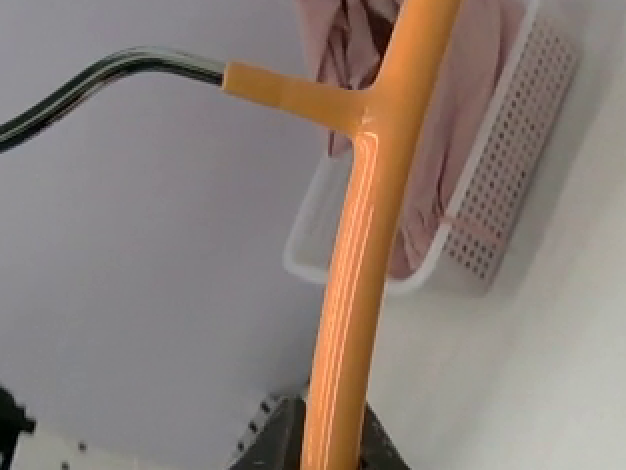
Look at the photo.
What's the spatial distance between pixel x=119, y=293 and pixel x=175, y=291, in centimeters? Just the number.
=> 6.4
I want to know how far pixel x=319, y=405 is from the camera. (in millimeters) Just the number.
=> 102
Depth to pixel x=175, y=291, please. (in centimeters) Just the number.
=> 90.8
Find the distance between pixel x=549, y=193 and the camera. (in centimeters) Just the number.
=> 73.1
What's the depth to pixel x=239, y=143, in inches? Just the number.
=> 35.3
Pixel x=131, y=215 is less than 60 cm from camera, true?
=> No.
